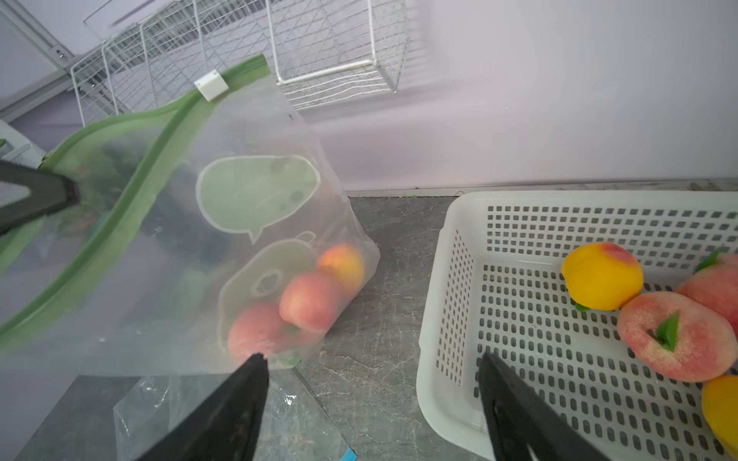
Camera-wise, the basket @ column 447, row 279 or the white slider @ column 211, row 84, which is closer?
the white slider

